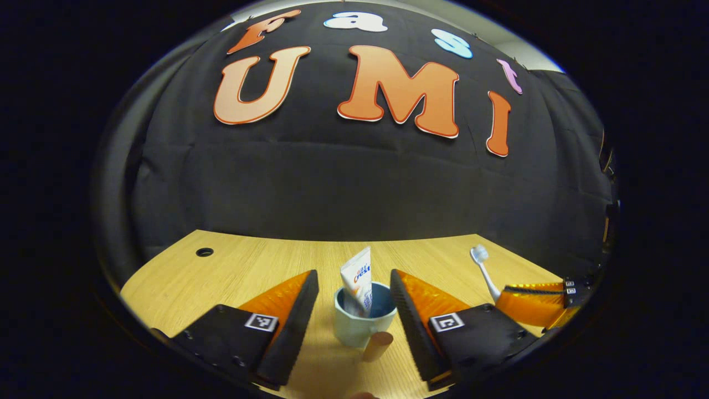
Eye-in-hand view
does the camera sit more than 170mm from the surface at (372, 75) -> Yes
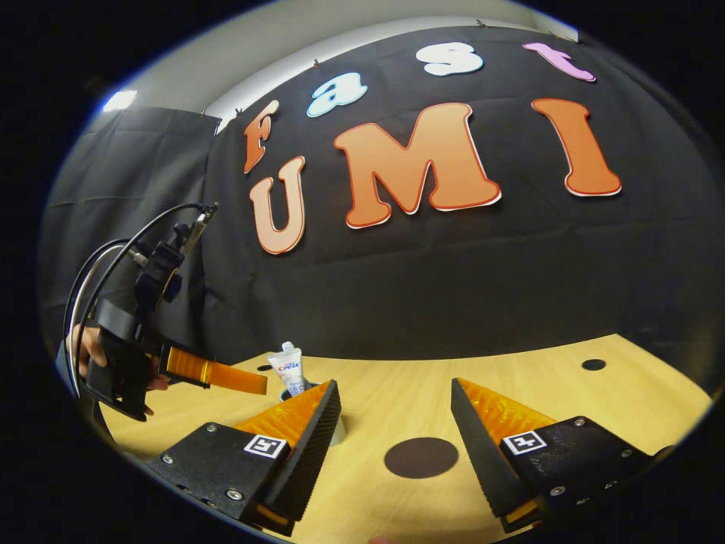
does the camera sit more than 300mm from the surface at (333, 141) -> Yes
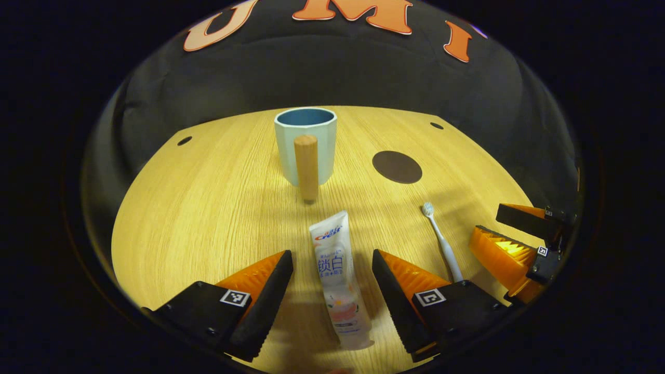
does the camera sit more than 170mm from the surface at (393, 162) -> Yes
